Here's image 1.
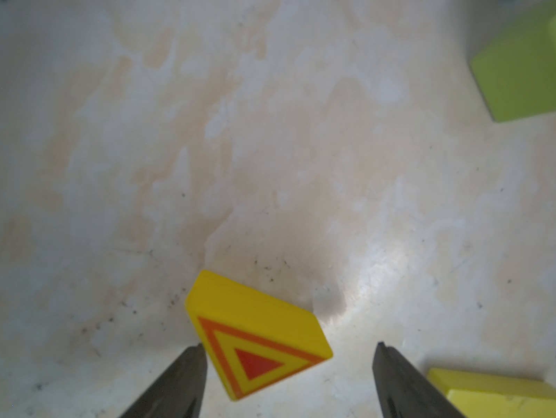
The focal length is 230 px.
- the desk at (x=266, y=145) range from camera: 0.09 m.
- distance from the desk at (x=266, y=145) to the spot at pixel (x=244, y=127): 0.01 m.
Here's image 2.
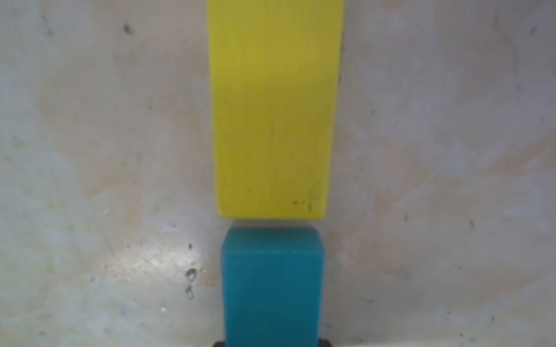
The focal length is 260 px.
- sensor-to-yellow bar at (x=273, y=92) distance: 0.06 m.
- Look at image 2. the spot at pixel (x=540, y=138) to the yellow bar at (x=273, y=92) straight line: 0.08 m.
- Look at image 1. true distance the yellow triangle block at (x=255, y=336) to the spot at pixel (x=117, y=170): 0.07 m.
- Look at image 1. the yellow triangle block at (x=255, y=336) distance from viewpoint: 0.07 m.
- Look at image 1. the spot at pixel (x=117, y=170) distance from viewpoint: 0.08 m.
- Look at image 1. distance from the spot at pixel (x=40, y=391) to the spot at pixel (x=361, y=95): 0.17 m.
